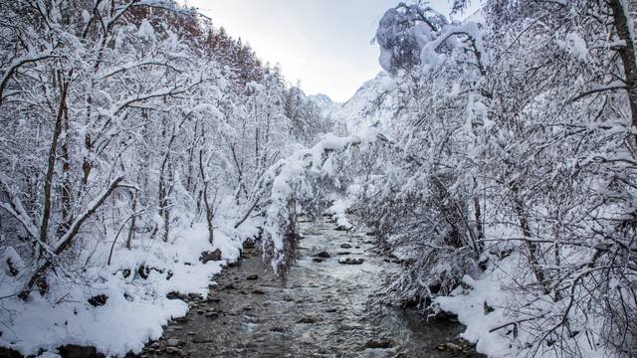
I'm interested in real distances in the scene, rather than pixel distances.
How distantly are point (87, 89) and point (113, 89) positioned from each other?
18.5ft

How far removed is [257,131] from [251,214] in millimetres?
4776

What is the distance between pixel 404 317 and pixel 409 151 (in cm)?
453

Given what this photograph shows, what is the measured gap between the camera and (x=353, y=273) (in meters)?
13.9

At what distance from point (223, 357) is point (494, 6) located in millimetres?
8333

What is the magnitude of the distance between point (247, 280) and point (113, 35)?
885 centimetres

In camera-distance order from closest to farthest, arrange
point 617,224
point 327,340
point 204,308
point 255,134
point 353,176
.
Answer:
point 617,224
point 353,176
point 327,340
point 204,308
point 255,134

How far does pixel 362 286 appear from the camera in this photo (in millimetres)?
12320

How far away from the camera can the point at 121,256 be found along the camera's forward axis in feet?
34.8

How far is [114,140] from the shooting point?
866cm

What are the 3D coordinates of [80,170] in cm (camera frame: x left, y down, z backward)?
(555, -20, -843)

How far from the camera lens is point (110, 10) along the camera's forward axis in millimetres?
8203

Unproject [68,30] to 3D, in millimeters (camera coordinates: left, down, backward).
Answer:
(4551, -2705, -6578)

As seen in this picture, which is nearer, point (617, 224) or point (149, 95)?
point (617, 224)

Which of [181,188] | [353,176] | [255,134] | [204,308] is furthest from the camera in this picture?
[255,134]

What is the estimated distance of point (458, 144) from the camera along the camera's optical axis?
7.97m

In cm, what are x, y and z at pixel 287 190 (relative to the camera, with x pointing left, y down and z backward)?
(43, 16, -493)

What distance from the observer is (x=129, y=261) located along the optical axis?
34.6 ft

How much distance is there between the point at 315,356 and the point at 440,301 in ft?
11.9

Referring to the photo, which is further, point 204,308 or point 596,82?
point 204,308

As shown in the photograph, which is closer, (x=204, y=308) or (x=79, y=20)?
(x=79, y=20)

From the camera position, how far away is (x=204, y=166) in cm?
1584

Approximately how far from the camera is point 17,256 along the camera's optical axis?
7270 millimetres
